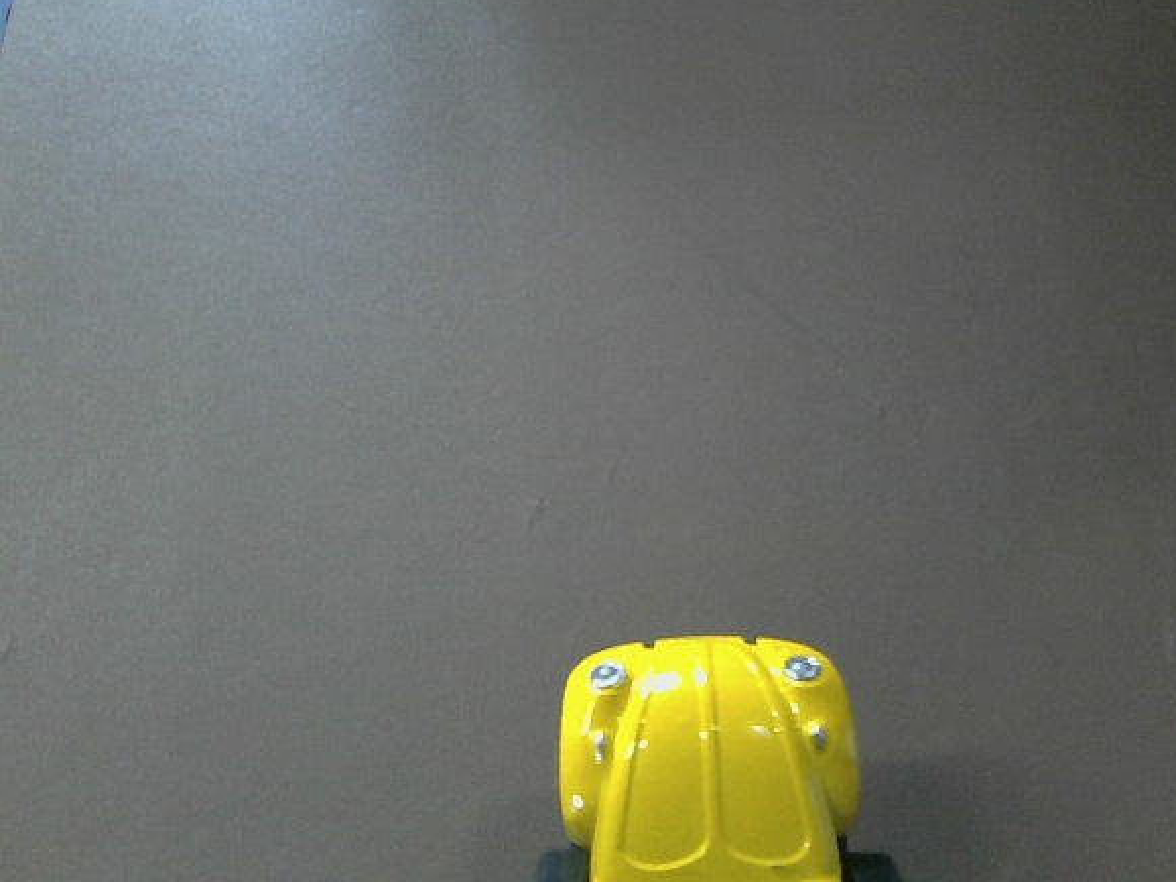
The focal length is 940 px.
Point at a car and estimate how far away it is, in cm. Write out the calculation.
Pixel: (705, 744)
Edges: (559, 759), (858, 759)
Apparent span = 858 - 559 = 299 px
True span ~ 4.7 cm
Depth = focal length * true span / apparent span = 940 * 4.7 / 299 = 14.8 cm
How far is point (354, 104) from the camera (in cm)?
27.9
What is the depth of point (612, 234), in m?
0.26
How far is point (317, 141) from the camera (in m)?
0.27
